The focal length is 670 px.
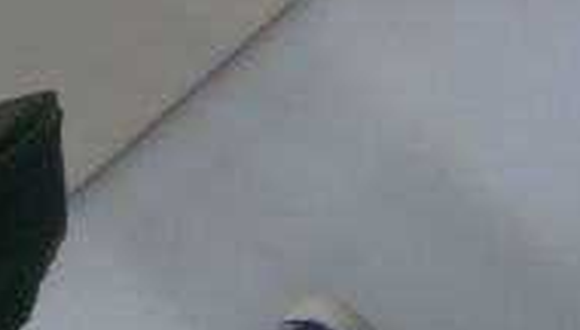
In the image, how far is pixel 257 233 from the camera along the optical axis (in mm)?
260

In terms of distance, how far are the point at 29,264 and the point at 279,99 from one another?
0.217 meters

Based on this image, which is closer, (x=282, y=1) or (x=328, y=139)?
(x=328, y=139)

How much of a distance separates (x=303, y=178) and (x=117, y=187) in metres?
0.077

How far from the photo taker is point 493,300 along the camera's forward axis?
0.239 metres

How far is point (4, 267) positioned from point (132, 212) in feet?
0.645

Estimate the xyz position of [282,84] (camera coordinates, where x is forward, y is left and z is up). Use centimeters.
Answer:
(29.7, 0.4, 3.7)

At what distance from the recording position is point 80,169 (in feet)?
0.860

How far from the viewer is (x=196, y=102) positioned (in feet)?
0.969

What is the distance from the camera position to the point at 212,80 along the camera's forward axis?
0.986ft

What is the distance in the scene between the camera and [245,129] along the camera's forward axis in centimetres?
28.5

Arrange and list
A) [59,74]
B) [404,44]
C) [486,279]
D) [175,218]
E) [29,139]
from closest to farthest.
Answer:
[29,139]
[59,74]
[486,279]
[175,218]
[404,44]

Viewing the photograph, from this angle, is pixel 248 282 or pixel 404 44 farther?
pixel 404 44

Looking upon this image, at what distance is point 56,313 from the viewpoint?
25.1cm

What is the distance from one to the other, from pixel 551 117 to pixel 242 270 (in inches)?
5.50

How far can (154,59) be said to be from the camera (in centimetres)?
25.4

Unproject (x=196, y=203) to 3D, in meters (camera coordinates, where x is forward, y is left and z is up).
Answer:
(0.269, 0.037, -0.015)

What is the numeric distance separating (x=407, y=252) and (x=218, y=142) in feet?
0.298

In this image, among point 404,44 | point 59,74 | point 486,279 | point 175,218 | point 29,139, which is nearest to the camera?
point 29,139

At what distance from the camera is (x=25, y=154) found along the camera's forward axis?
79 millimetres

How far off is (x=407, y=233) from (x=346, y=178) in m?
0.033

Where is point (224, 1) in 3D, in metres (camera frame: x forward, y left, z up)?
(0.267, 0.027, 0.067)

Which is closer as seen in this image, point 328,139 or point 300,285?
point 300,285
